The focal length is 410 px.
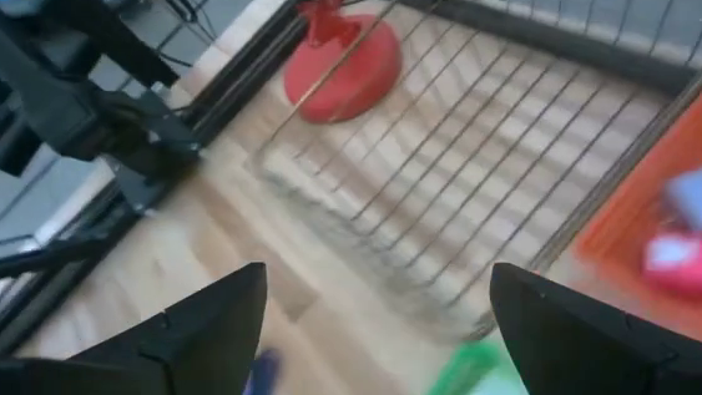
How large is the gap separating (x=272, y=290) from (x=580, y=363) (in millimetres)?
346

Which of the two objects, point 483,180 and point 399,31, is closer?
point 483,180

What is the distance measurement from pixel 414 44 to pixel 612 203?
272 mm

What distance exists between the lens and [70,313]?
1.636 ft

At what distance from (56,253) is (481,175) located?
0.489 metres

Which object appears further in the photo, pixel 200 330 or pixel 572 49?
pixel 572 49

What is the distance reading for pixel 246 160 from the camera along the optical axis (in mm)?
486

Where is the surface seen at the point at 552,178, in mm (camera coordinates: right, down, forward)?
(163, -15, 332)

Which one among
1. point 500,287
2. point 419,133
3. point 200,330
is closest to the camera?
point 200,330

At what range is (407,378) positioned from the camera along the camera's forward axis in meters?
0.311

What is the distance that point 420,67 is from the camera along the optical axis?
437 millimetres

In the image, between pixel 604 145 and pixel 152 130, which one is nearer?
pixel 604 145

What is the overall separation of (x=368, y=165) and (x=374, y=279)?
0.118m

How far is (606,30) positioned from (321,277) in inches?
12.80

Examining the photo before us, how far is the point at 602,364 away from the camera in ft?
0.224

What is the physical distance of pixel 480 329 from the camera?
0.304 m

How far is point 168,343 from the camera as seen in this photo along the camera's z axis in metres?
0.062

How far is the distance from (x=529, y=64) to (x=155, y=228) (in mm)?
457

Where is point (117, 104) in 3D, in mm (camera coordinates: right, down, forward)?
(-267, -107, 460)

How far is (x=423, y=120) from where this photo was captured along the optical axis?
408 millimetres

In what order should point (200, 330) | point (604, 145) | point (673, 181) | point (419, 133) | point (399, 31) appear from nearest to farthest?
point (200, 330), point (673, 181), point (604, 145), point (419, 133), point (399, 31)

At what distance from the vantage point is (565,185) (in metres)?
0.326

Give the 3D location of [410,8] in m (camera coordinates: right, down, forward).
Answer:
(0.070, -0.221, 0.482)
